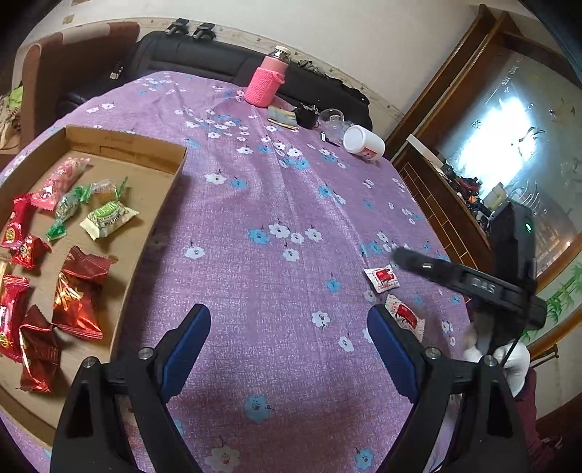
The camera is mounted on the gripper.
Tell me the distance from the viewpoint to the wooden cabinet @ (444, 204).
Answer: About 96.9 cm.
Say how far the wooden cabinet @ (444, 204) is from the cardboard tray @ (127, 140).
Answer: About 128.0 cm.
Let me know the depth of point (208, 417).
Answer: About 11.6 cm.
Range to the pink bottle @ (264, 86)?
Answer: About 47.7 cm.
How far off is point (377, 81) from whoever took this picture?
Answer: About 134.9 cm.
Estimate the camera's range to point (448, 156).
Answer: About 121.0 cm.
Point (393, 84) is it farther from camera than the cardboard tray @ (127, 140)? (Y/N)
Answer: Y.
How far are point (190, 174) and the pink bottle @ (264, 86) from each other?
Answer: About 40.0 cm.
